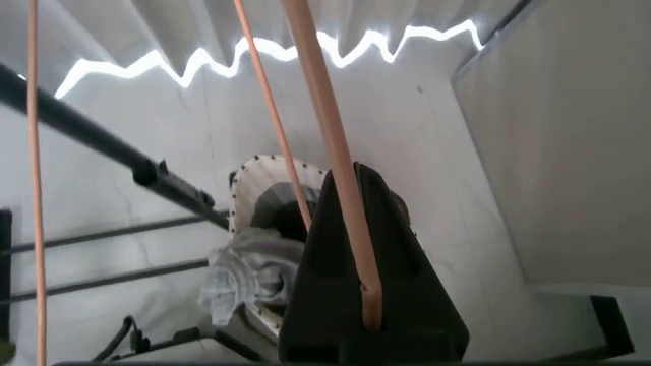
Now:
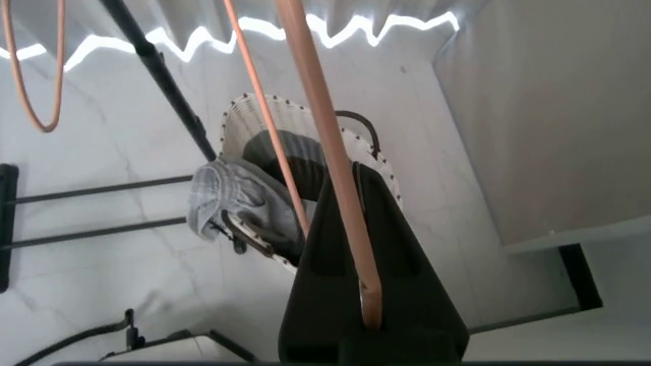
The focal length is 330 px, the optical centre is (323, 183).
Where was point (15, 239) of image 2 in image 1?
[13, 292]
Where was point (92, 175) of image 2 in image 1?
[90, 218]
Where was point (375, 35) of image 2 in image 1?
[391, 51]
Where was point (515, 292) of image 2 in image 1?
[538, 330]
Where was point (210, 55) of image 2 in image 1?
[211, 79]
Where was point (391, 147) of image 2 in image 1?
[408, 178]
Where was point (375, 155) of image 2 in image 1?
hidden
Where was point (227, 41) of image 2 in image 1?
[229, 64]
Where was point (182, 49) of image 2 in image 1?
[180, 74]
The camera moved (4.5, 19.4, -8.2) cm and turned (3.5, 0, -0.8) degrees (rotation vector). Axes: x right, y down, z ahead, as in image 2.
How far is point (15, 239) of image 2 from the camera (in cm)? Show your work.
In image 1: (13, 292)
Lens distortion: small
Corrected for the turn = (13, 292) rotated by (-3.5, 0, 0.8) degrees = (4, 310)
Disparity in y = 310 - 239 = 71 px
Pixels from centre = 310 - 183 = 127 px
Depth = (focal length × move down - pixels from centre × move ahead) / disparity = (330 × 19.4 - 127 × (-8.2)) / 71 = (6402 - (-1041.4)) / 71 = 7443.4 / 71 = 104.8 cm
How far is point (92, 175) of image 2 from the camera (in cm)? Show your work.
In image 1: (90, 218)
Lens distortion: small
Corrected for the turn = (90, 218) rotated by (-3.5, 0, 0.8) degrees = (88, 235)
Disparity in y = 235 - 175 = 60 px
Pixels from centre = 235 - 183 = 52 px
Depth = (focal length × move down - pixels from centre × move ahead) / disparity = (330 × 19.4 - 52 × (-8.2)) / 60 = (6402 - (-426.4)) / 60 = 6828.4 / 60 = 113.8 cm
